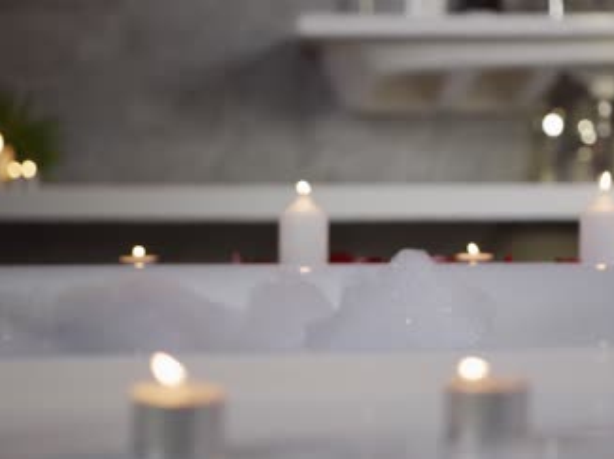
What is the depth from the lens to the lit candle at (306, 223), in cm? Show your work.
Edge pixels: (303, 179), (303, 266)
Physical size parallel to the image plane ≈ 12.2 cm
Size in pixels = 266 - 179 = 87 px
Focal length ≈ 1450 px
Depth = focal length * physical size / size in pixels = 1450 * 12.2 / 87 = 203.3 cm
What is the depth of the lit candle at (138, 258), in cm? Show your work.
Edge pixels: (119, 260), (157, 257)
Physical size parallel to the image plane ≈ 5.4 cm
Size in pixels = sqrt((157 - 119)^2 + (260 - 257)^2) = 38 px
Depth = focal length * physical size / size in pixels = 1450 * 5.4 / 38 = 206.1 cm
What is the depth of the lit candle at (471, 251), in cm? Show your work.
Edge pixels: (456, 253), (491, 261)
Physical size parallel to the image plane ≈ 5.1 cm
Size in pixels = sqrt((491 - 456)^2 + (261 - 253)^2) = 36 px
Depth = focal length * physical size / size in pixels = 1450 * 5.1 / 36 = 205.4 cm
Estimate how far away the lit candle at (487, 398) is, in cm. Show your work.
Edge pixels: (477, 356), (477, 441)
Physical size parallel to the image plane ≈ 5.4 cm
Size in pixels = 441 - 356 = 85 px
Depth = focal length * physical size / size in pixels = 1450 * 5.4 / 85 = 92.1 cm
